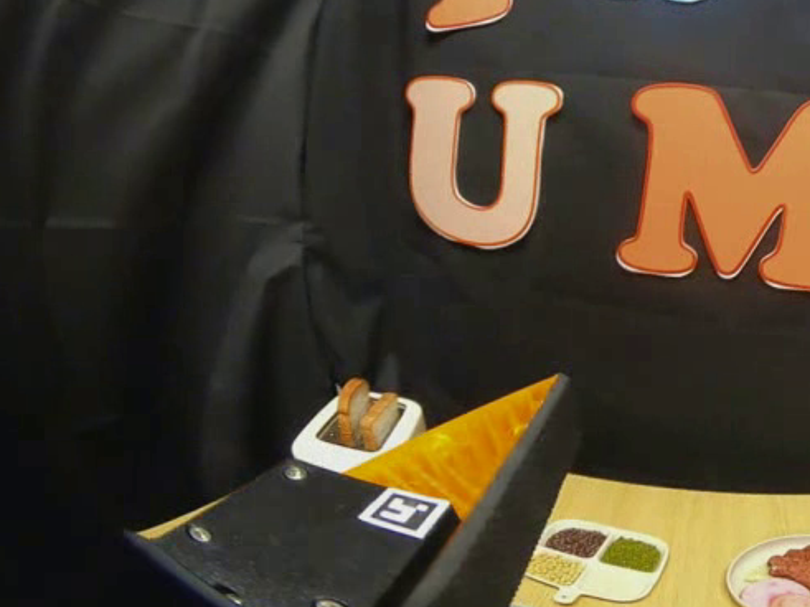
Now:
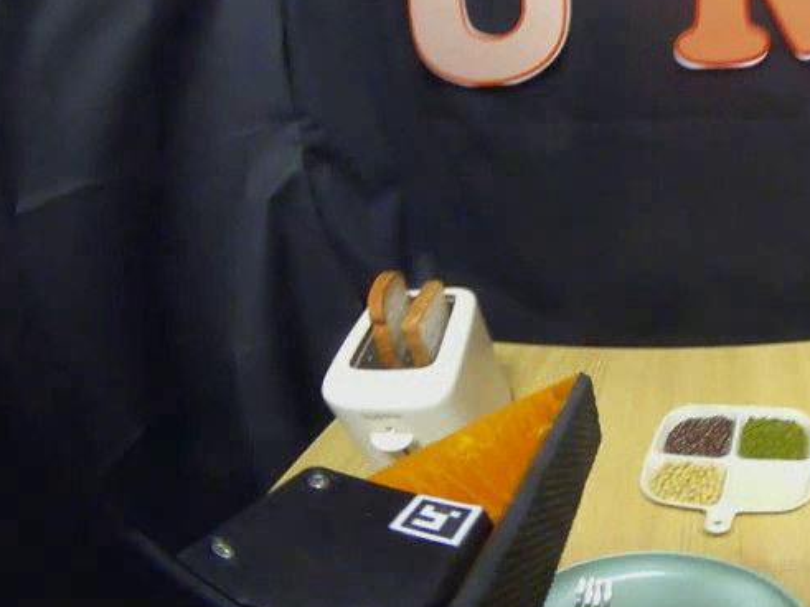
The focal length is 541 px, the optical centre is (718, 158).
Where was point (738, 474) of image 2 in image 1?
[594, 571]
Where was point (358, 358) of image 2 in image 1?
[322, 433]
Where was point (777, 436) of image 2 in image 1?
[636, 553]
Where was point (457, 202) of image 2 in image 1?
[424, 325]
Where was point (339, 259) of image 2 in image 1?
[317, 341]
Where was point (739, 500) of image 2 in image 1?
[588, 587]
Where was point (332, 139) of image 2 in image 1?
[329, 244]
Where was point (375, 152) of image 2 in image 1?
[364, 266]
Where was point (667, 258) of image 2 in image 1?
[587, 408]
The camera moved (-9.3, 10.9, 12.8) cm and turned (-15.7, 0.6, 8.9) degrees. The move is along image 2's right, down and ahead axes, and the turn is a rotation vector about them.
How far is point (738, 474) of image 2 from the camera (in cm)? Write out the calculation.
Same point in image 1: (594, 571)
Lens distortion: too large to triangulate
Estimated depth ≈ 41.7 cm
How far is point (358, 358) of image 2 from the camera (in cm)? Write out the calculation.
Same point in image 1: (322, 433)
Lens distortion: too large to triangulate
Estimated depth ≈ 36.2 cm
